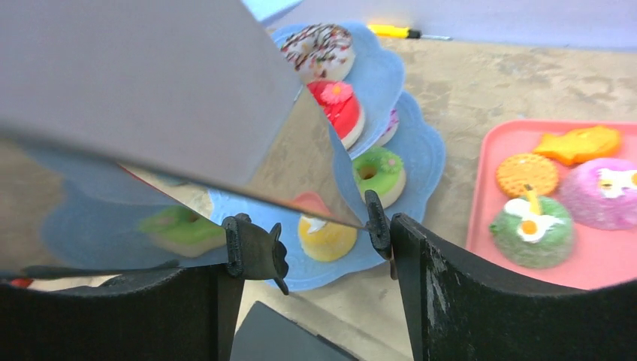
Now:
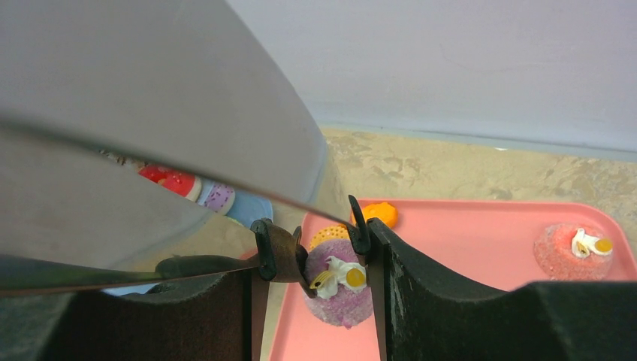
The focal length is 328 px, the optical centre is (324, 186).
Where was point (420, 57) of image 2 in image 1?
out of view
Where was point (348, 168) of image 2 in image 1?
[531, 89]
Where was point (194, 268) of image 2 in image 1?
on the gripper
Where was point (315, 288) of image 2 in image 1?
moved
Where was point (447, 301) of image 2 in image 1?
on the gripper
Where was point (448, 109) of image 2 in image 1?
out of view
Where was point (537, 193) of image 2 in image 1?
out of view
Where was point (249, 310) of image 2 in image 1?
on the gripper
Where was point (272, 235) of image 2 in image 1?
on the gripper
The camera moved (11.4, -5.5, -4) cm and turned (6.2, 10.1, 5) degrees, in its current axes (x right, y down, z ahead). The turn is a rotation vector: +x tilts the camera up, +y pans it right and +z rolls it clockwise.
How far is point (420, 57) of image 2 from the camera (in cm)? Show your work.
Same point in image 1: out of view, so can't triangulate
Depth by eye ≈ 38.1 cm
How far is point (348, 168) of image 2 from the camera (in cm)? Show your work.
Same point in image 1: (531, 89)
Lens distortion: small
Without the rotation = (531, 89) rotated by (-6.2, -10.1, -5) degrees = (447, 120)
Parallax in x = 447 − 348 = 99 px
Pixels from centre = 447 − 324 = 123 px
Depth = (focal length × move right − pixels from centre × move ahead) ÷ parallax = (328 × 11.4 − 123 × (-4)) ÷ 99 = (3739.2 − (-492)) ÷ 99 = 4231.2 ÷ 99 = 42.7 cm
